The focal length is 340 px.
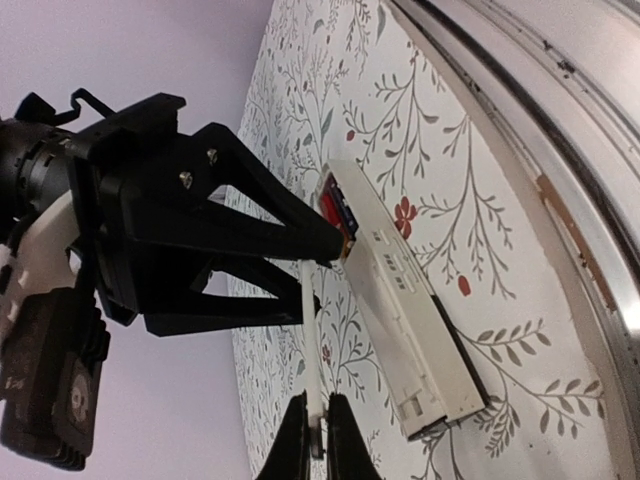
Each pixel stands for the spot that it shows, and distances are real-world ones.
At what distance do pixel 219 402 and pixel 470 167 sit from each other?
707 mm

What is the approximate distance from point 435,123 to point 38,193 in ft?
0.600

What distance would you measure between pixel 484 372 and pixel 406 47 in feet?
0.505

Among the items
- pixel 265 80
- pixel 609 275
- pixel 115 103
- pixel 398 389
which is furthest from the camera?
pixel 115 103

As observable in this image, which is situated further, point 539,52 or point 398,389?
point 398,389

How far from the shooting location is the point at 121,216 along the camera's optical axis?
10.3 centimetres

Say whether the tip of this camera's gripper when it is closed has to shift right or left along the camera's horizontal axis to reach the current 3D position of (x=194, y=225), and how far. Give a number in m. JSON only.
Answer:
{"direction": "left", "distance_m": 0.041}

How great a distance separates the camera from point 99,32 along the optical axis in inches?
18.29

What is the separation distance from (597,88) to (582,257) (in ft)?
0.161

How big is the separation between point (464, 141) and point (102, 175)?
0.134 meters

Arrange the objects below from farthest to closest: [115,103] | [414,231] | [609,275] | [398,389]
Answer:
[115,103]
[414,231]
[398,389]
[609,275]

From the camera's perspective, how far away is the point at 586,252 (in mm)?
76

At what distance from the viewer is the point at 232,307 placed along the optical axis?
145 mm

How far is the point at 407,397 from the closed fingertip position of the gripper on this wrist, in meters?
0.038

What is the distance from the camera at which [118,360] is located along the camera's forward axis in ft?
2.054

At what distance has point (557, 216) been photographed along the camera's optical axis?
86 millimetres

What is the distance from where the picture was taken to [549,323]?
0.279ft

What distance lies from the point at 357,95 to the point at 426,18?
7.3 cm

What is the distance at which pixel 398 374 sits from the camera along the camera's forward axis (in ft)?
0.389

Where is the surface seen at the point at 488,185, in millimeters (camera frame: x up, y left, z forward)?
(18, -61, 111)

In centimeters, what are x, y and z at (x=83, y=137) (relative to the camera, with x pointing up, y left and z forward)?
(3.4, 8.1, 9.6)

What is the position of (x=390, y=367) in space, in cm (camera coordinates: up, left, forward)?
(-5.1, -2.8, 12.4)

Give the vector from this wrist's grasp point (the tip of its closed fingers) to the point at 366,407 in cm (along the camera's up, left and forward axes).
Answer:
(-5.1, -2.9, 9.0)

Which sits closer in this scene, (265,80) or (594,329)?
(594,329)

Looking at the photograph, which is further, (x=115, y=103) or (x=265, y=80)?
(x=115, y=103)

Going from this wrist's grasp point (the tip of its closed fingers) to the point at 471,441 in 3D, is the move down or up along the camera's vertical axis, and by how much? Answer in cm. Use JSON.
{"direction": "down", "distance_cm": 2.9}

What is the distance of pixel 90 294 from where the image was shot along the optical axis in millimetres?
95
